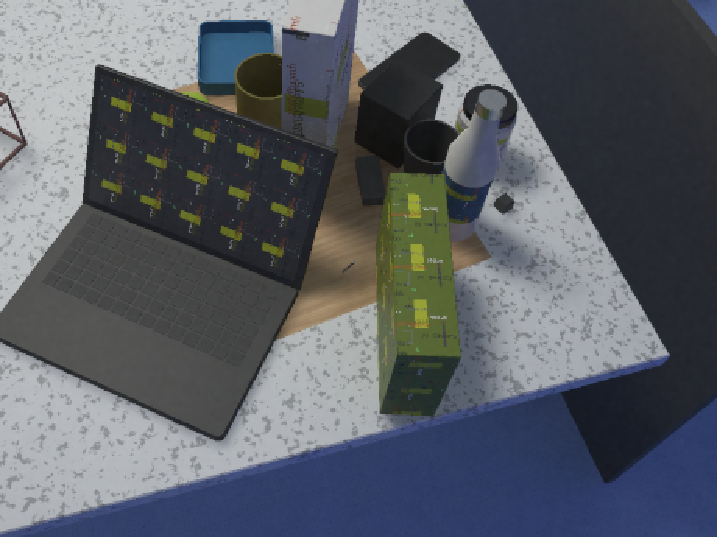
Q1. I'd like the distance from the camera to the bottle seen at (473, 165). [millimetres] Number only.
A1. 887

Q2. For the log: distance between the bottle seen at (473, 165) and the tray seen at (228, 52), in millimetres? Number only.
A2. 469

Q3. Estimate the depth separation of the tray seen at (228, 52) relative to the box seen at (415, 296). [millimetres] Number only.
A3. 367

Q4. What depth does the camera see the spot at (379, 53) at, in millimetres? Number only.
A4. 1180

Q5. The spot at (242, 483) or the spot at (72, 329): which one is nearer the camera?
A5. spot at (72, 329)

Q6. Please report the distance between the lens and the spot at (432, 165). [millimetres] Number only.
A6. 973

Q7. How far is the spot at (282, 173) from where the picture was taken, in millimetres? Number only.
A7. 877

